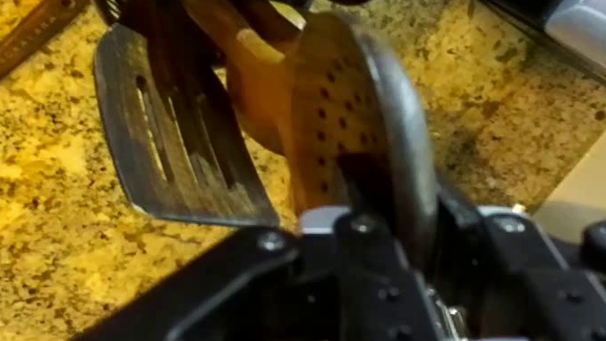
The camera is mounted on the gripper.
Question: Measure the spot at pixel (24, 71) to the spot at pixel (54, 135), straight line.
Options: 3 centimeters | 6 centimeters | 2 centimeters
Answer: 6 centimeters

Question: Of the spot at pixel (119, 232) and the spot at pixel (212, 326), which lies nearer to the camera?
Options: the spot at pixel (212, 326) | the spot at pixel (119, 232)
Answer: the spot at pixel (212, 326)

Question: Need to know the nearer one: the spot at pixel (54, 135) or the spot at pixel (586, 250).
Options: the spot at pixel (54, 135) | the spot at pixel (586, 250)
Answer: the spot at pixel (586, 250)

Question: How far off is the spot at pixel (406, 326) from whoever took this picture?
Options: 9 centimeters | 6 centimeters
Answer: 9 centimeters

